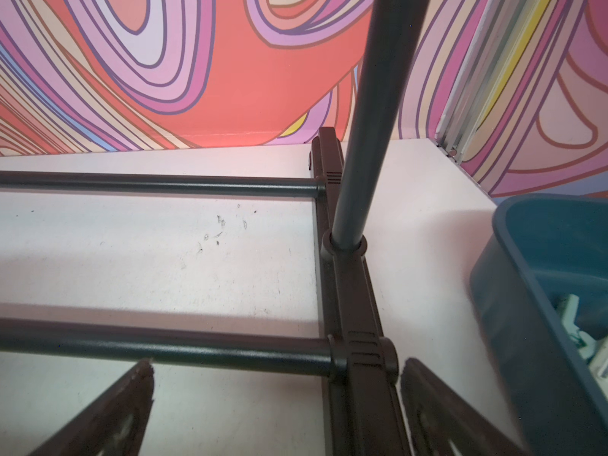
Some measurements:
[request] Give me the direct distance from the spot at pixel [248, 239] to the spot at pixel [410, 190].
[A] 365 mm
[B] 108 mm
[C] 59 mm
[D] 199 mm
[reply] D
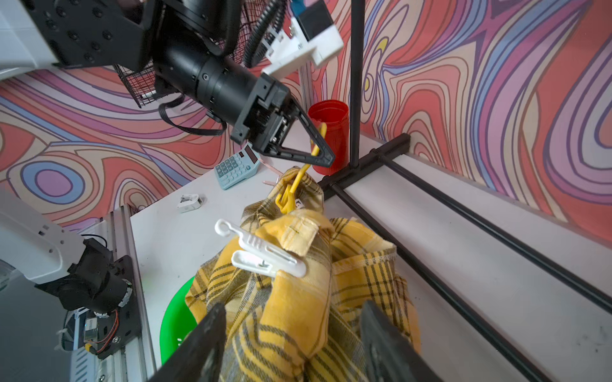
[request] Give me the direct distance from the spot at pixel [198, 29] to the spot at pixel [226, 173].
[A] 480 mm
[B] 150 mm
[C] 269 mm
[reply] A
